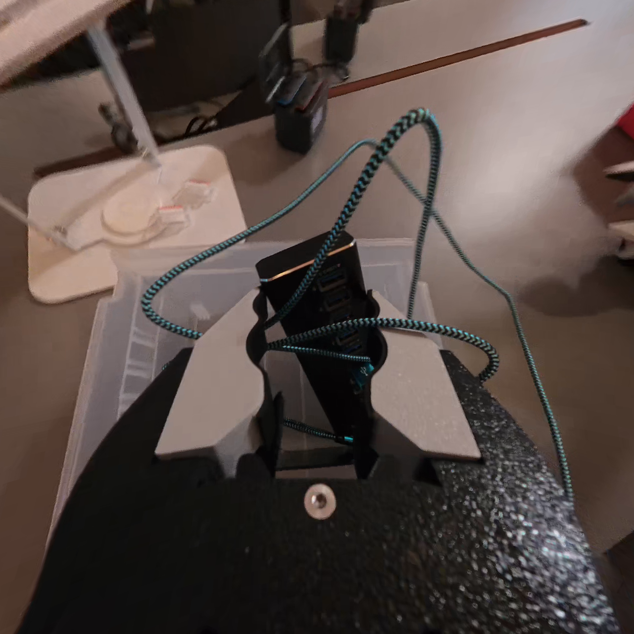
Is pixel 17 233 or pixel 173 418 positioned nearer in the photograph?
pixel 173 418

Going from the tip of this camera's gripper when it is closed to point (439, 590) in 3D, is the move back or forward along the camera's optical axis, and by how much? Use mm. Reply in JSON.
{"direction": "back", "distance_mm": 112}

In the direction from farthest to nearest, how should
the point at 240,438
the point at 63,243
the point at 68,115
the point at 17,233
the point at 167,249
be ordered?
1. the point at 68,115
2. the point at 17,233
3. the point at 63,243
4. the point at 167,249
5. the point at 240,438

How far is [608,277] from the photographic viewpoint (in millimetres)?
304

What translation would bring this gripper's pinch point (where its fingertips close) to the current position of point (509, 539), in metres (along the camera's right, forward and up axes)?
(0.034, -0.105, -0.054)

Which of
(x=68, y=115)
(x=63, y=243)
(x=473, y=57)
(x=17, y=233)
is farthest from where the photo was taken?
(x=473, y=57)

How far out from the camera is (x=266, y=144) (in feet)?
1.157

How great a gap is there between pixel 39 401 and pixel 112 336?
0.135 meters

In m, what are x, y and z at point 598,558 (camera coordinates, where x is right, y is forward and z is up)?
(0.230, 0.217, -0.197)

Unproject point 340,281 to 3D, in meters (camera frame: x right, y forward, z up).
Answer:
(0.011, 0.124, 0.017)

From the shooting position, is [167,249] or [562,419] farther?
[562,419]

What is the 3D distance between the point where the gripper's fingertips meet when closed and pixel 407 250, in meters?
0.090

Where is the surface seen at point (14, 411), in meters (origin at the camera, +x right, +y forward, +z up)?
(-0.270, 0.238, -0.085)

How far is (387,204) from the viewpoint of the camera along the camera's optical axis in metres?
0.328

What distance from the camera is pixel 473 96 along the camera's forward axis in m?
0.398

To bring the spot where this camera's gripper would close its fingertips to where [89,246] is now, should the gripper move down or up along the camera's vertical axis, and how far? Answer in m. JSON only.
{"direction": "up", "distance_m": 0.062}

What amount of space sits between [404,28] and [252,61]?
0.272m

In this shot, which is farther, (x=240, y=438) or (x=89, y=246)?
(x=89, y=246)

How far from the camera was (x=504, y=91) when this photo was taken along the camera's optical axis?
1.326 feet

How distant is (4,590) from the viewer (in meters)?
0.198

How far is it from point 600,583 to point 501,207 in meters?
0.371

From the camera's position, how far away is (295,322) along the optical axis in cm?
13.4

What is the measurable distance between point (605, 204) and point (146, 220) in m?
0.559

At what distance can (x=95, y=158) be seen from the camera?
33.5 cm

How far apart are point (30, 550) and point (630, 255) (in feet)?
1.869

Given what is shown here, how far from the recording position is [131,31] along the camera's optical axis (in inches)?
13.24

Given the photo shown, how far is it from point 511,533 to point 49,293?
385mm
